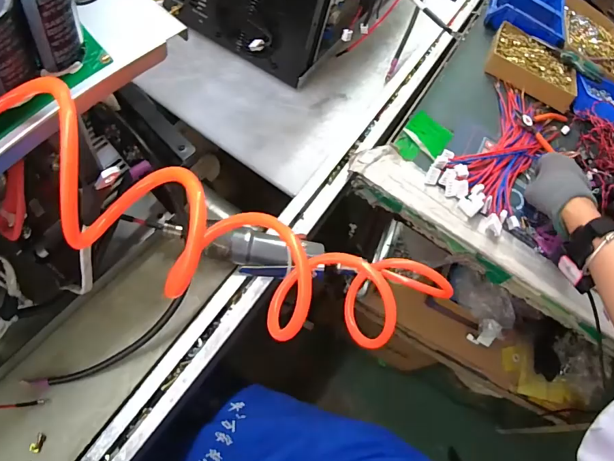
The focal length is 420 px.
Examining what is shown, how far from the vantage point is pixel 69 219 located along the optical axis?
0.582 ft

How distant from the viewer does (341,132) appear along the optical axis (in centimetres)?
56.1

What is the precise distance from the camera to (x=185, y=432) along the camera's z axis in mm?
475

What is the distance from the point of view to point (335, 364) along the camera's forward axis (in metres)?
1.086

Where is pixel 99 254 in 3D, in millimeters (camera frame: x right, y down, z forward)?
(-217, 32, 404)

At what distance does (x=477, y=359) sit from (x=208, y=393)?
591mm

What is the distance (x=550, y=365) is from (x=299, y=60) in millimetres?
811

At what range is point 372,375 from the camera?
3.593 ft

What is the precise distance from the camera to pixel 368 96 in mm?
599

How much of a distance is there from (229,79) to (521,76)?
1.586ft

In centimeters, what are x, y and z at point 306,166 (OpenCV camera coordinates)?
(-0.1, -8.1, 53.0)

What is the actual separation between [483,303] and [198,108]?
0.630 metres

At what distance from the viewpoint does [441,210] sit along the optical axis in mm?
507

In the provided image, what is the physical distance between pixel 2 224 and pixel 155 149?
201 mm

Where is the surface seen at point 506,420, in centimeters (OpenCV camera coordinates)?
(56.6, 58.7, 105.5)

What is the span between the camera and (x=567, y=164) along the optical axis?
0.440 metres

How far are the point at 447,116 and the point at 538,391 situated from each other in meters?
0.684

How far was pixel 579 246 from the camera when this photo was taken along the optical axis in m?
0.398
